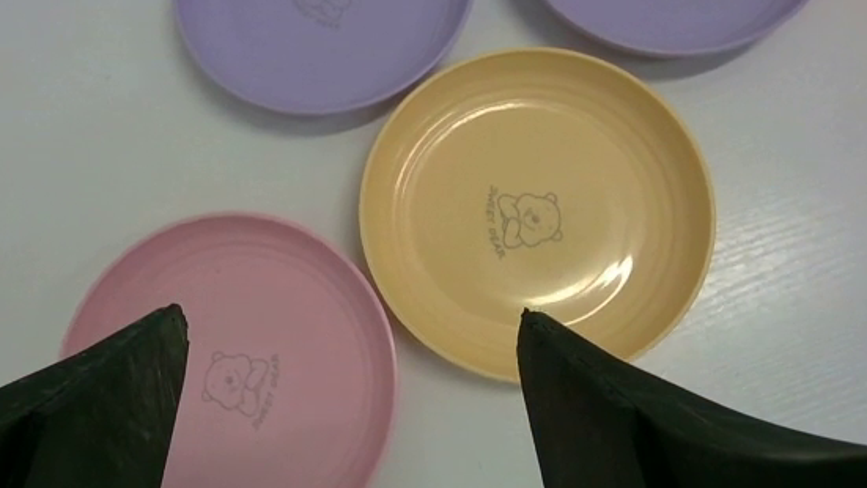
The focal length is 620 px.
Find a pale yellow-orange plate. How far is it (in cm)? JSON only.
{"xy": [532, 181], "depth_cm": 37.6}
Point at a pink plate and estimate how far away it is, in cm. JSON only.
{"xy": [288, 394], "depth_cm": 36.1}
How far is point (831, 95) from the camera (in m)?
0.372
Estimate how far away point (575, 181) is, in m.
0.373
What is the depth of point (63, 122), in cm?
41.9
